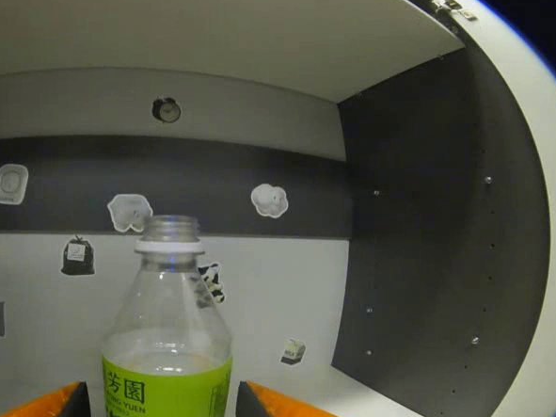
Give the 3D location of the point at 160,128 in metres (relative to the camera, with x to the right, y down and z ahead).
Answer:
(-0.119, -0.102, 0.299)

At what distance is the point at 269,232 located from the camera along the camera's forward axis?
1.131ft

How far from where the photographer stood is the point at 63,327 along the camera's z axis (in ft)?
0.709

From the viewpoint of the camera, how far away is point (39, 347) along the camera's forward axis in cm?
19.8

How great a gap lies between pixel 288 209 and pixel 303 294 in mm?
118

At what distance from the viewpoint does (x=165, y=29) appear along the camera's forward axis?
241 mm

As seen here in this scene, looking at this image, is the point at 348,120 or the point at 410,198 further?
the point at 348,120

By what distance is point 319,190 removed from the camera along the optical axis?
39.1cm

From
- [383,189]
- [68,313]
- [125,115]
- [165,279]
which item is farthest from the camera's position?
[383,189]

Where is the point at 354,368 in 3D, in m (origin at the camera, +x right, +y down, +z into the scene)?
(0.122, 0.225, 0.346)

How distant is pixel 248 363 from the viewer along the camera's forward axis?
12.48 inches

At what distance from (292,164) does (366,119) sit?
13.4cm

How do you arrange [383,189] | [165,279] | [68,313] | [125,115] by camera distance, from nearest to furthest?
[165,279], [68,313], [125,115], [383,189]

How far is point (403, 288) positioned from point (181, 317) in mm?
282

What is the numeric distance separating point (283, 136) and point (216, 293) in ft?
0.753

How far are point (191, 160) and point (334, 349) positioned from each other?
0.344m

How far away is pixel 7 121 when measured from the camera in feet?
0.701

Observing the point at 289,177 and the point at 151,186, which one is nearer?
the point at 151,186

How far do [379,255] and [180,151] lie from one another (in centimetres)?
26.8

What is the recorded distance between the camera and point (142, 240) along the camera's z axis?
0.363 ft

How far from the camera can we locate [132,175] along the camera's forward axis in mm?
275

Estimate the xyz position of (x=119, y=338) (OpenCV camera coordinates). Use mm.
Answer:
(-59, 58, 95)

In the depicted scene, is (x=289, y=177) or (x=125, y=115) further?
(x=289, y=177)
